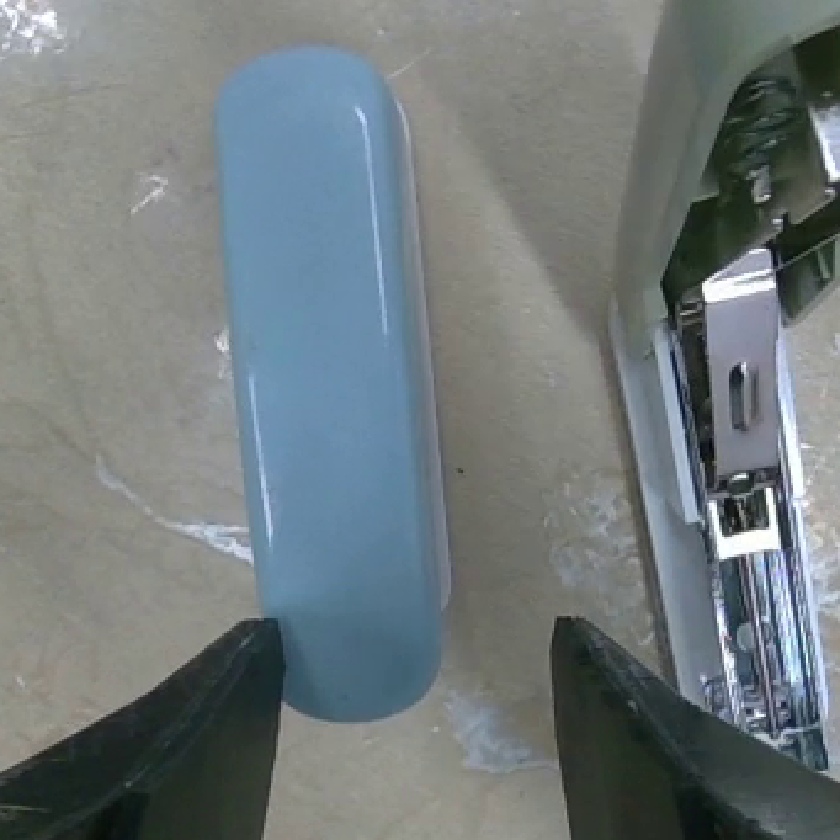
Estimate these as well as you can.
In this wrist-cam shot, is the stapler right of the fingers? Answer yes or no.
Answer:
Yes
